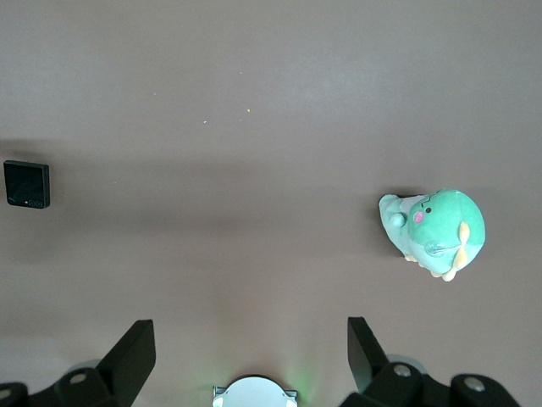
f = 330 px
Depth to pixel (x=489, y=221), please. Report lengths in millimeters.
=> 621mm
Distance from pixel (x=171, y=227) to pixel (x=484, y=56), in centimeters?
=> 63.3cm
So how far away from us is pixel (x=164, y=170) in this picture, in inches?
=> 23.9in
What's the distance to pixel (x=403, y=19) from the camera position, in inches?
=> 21.0in
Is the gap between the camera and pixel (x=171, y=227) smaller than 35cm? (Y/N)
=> N
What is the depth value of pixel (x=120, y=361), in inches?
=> 4.5in
